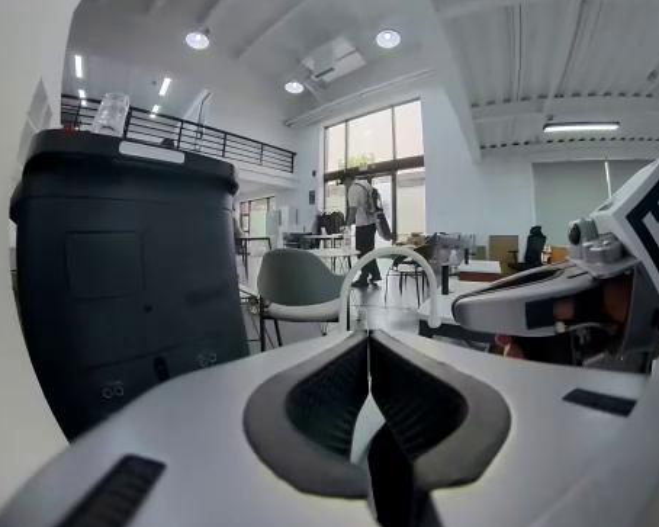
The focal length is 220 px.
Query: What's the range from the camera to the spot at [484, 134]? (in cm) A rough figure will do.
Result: About 291 cm.
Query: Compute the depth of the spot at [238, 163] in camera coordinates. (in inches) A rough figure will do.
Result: Around 214 in.
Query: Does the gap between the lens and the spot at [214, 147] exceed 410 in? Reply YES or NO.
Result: NO.
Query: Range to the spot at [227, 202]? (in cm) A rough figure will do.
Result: About 56 cm.
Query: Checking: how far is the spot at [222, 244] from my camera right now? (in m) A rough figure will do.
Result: I'd say 0.55 m.
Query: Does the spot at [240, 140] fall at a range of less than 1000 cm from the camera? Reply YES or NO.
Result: YES.
